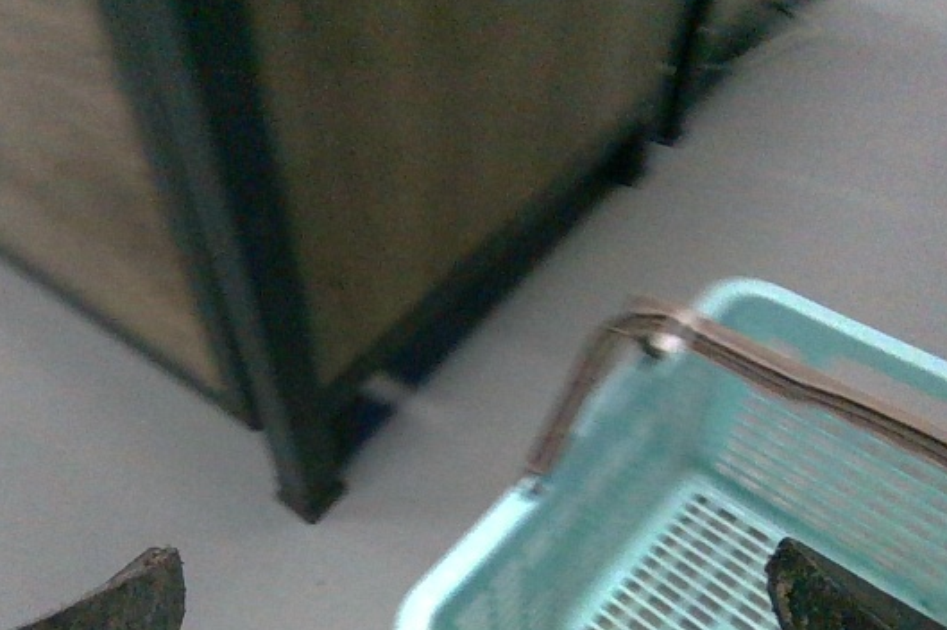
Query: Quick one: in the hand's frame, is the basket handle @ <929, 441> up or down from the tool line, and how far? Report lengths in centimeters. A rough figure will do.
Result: It's 7 cm down in the gripper's frame.
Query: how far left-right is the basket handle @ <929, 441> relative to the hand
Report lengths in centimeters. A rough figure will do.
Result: It comes to 18 cm right.
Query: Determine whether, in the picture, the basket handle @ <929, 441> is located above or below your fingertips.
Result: In the picture, the basket handle @ <929, 441> is above the fingertips.
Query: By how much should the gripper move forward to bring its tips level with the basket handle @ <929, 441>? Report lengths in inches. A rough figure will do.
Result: 5 in.
